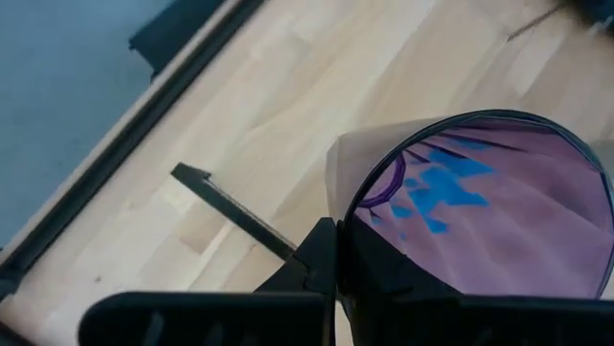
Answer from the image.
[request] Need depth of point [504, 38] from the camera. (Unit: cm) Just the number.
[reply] 42.8
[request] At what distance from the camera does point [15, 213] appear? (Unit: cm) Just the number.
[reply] 109.2
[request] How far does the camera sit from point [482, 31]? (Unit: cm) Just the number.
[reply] 42.4
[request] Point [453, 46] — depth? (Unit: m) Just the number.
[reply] 0.416
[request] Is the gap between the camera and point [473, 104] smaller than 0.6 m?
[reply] yes
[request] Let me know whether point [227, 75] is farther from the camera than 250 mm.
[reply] yes
